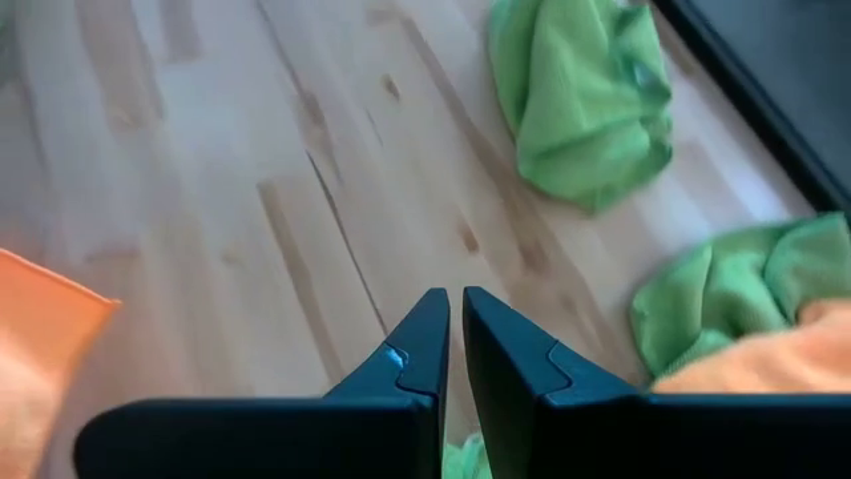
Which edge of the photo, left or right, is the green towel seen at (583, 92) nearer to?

Right

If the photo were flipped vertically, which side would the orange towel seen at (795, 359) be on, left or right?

Right

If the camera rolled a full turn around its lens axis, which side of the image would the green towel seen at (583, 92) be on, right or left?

Right

